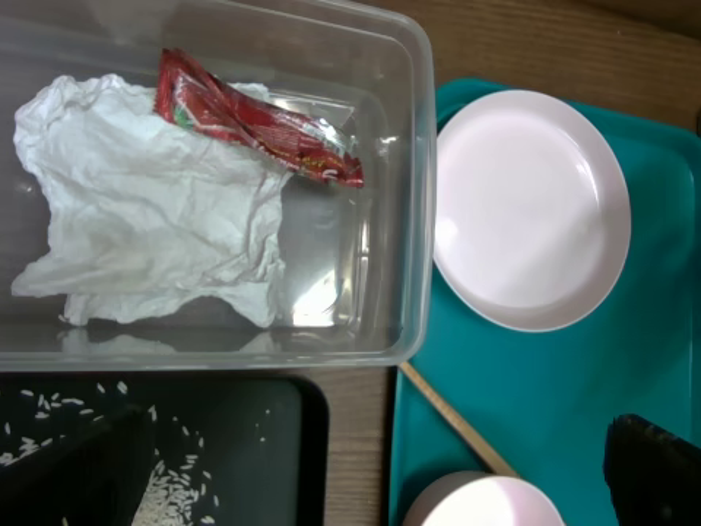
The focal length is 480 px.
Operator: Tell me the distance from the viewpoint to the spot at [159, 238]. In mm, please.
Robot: 284 mm.
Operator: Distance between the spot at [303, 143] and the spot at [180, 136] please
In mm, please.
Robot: 74 mm.
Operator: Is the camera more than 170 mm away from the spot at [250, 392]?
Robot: Yep.
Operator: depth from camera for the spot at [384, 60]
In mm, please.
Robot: 280 mm.
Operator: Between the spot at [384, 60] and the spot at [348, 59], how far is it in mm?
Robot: 29 mm.
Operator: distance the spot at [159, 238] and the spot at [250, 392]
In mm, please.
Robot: 114 mm.
